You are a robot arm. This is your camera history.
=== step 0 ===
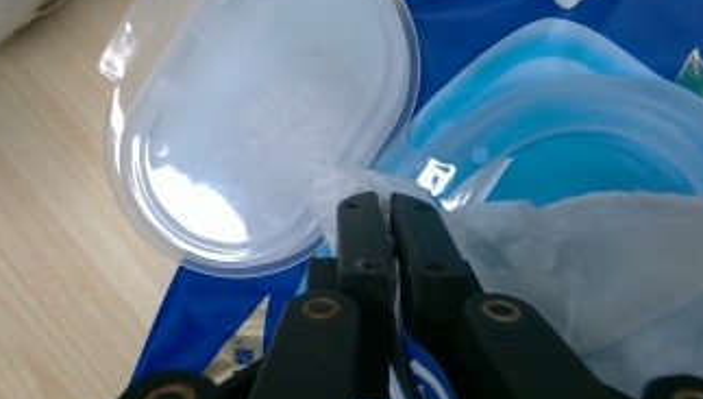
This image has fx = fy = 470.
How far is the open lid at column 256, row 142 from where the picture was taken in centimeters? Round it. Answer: ~12 centimeters.
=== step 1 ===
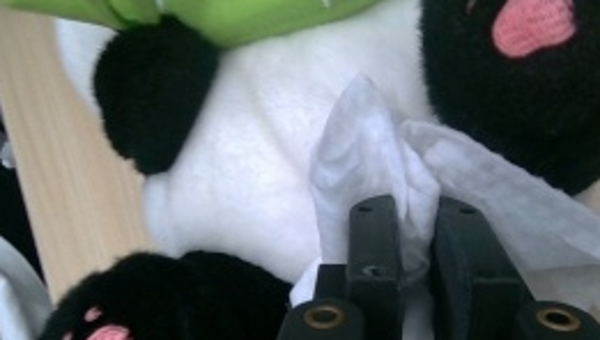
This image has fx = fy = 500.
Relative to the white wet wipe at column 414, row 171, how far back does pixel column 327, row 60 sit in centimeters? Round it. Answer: ~4 centimeters.
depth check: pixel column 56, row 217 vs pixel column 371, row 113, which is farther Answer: Pixel column 56, row 217.
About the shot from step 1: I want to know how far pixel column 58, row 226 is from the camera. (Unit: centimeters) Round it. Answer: ~26 centimeters.
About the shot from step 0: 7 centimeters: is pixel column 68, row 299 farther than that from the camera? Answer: Yes.
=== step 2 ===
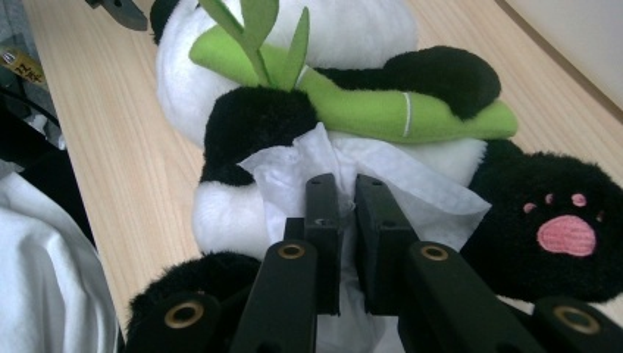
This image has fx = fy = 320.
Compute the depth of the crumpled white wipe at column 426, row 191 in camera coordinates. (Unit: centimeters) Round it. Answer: ~11 centimeters.
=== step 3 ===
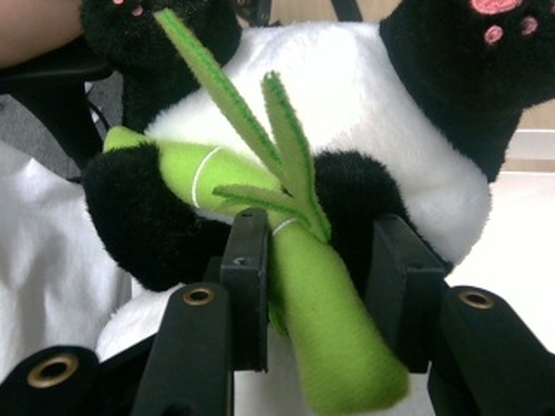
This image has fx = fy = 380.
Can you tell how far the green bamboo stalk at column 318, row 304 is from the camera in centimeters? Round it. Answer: ~8 centimeters.
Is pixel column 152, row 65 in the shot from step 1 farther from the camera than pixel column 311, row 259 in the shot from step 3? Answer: Yes.
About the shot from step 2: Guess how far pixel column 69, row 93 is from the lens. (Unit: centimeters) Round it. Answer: ~26 centimeters.
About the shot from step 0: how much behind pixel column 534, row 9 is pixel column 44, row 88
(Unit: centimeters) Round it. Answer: ~6 centimeters.
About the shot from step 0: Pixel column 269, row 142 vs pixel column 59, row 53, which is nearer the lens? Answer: Pixel column 269, row 142.
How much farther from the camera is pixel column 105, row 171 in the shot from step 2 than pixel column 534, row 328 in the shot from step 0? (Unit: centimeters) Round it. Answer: 17 centimeters.
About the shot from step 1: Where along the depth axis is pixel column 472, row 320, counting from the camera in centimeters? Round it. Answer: ~7 centimeters.
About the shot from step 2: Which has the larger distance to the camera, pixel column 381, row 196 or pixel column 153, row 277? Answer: Pixel column 153, row 277.
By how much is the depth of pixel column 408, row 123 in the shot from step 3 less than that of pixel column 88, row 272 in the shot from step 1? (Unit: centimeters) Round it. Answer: 13 centimeters.
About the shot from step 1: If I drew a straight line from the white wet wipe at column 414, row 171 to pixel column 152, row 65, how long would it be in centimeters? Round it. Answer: ~8 centimeters.
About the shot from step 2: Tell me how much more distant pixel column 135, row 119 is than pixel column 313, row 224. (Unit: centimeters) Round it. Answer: ~17 centimeters.
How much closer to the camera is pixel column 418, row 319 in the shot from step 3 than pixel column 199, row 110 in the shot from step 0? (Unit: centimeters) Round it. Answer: 4 centimeters.
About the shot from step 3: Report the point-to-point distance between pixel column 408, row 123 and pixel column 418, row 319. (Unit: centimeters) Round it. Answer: ~6 centimeters.
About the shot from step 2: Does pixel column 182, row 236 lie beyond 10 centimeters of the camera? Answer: Yes.
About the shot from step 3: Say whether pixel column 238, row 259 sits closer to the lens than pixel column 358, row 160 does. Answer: Yes.
